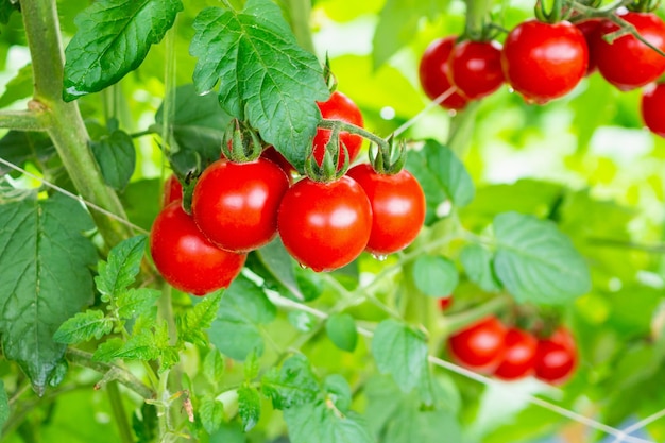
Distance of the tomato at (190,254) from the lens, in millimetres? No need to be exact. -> 414
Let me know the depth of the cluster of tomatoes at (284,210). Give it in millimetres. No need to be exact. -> 389
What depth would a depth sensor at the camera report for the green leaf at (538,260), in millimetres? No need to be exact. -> 533
